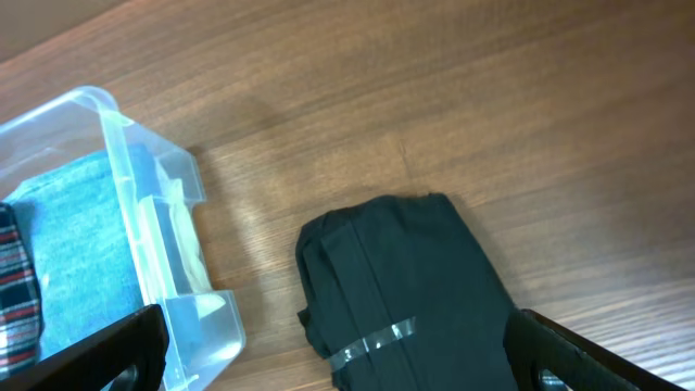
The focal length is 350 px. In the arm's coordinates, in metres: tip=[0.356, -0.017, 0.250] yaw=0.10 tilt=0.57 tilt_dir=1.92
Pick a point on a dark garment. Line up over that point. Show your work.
Dark garment: at (394, 265)
Spot straight below the gripper: (384, 264)
Error right in the picture ≈ 0.009 m
Error up in the picture ≈ -0.001 m
Picture right, in the arm's axes = (cos(yaw), sin(yaw)) = (cos(0.10), sin(0.10)) = (0.995, 0.100)
Picture up, in the arm's axes = (-sin(yaw), cos(yaw)) = (-0.100, 0.995)
Move = error right × picture right + error up × picture up = 0.009 × (0.995, 0.100) + (-0.001) × (-0.100, 0.995) = (0.009, 0.000) m
Goal = tip + move = (0.356, -0.017) + (0.009, 0.000) = (0.365, -0.017) m
Length of the move = √(0.009² + 0.000²) = 0.009 m
Lined up before moving (within 0.02 m)? 0.009 < 0.02, so yes
